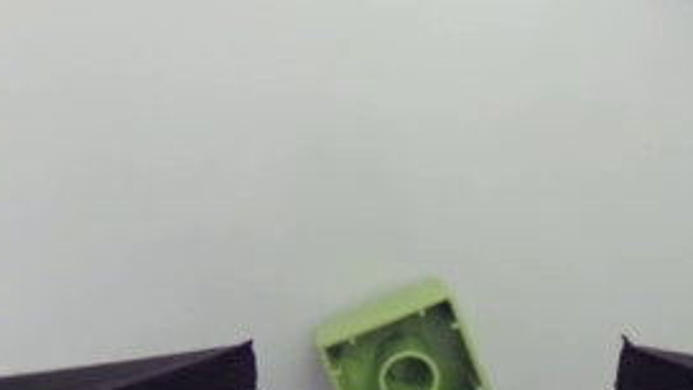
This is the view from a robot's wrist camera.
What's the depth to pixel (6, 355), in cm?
14.2 cm.

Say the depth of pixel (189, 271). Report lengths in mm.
141 mm.

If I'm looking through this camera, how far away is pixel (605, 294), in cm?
13.9 cm.

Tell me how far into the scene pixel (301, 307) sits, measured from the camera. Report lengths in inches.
5.5 in.

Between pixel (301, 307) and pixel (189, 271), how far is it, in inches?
1.2 in.

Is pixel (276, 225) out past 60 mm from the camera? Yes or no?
Yes.

